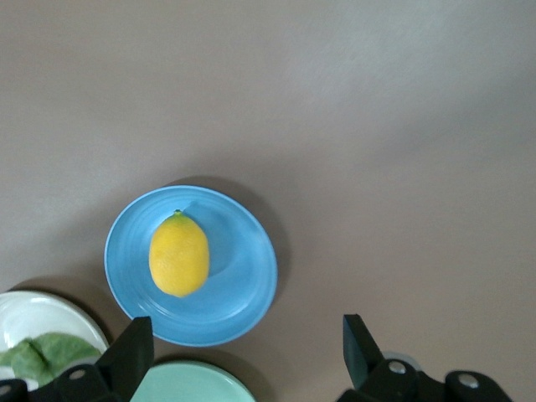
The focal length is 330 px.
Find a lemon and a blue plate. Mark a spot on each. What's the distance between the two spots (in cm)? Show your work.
Lemon: at (179, 244), depth ≈ 32.3 cm
Blue plate: at (219, 313), depth ≈ 39.4 cm
Gap across the image ≈ 9.7 cm
Depth gap = 39.4 - 32.3 = 7.1 cm
Straight-line distance = √(gap across the image² + depth gap²) = √(9.7² + 7.1²) = 12.0 cm
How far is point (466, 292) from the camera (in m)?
0.380
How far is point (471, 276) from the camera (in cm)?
37.5
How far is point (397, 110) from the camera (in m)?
0.337
